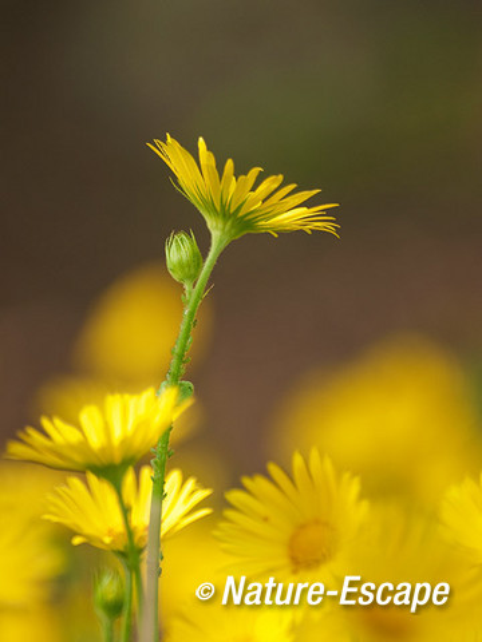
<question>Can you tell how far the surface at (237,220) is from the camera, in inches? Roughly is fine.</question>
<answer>14</answer>
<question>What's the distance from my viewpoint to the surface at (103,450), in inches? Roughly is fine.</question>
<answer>12</answer>
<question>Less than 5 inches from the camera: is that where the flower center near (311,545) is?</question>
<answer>no</answer>
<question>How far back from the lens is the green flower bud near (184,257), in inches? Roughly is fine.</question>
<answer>14</answer>
